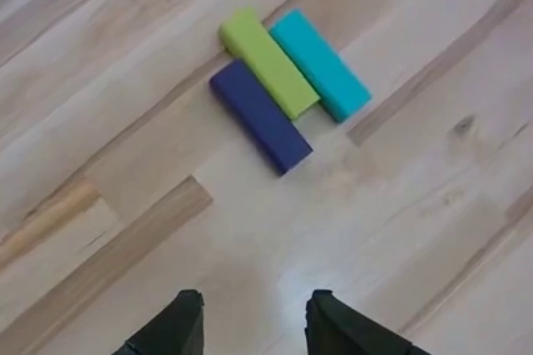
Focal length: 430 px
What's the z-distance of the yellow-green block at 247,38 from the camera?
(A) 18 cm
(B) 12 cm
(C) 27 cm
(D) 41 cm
C

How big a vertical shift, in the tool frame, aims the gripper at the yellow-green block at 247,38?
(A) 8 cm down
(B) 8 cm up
B

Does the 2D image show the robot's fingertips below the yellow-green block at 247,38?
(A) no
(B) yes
B

